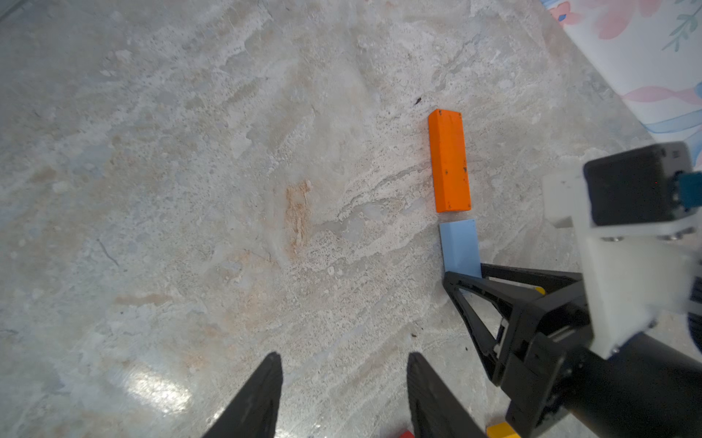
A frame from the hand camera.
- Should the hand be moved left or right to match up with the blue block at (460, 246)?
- Confirmed: right.
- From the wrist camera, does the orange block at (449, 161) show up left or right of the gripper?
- Going by the photo, right.
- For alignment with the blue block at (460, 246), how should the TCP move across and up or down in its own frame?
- The gripper should go 10.0cm right and 2.7cm down.
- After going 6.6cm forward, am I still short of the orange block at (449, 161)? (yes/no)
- yes
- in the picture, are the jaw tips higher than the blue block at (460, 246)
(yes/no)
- No.
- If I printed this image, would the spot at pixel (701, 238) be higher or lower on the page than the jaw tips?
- The spot at pixel (701, 238) is higher in the image.
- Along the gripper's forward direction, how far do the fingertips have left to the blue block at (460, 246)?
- 12.1cm from the fingertips.
